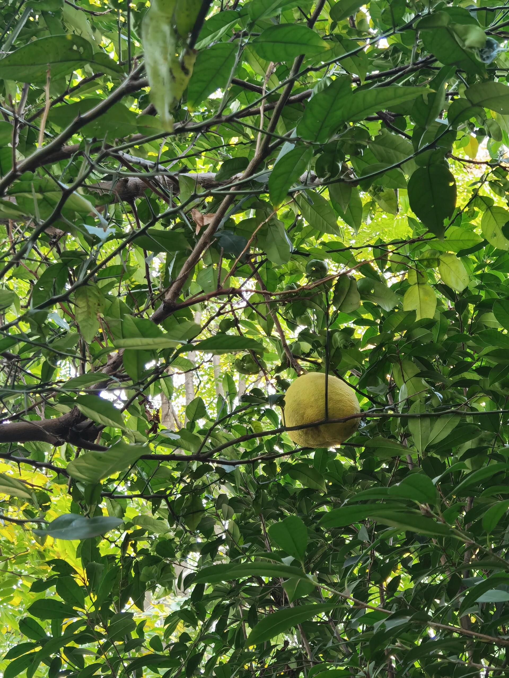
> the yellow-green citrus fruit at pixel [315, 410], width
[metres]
~0.102 metres.
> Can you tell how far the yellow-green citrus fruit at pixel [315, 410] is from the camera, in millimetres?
~887 millimetres.
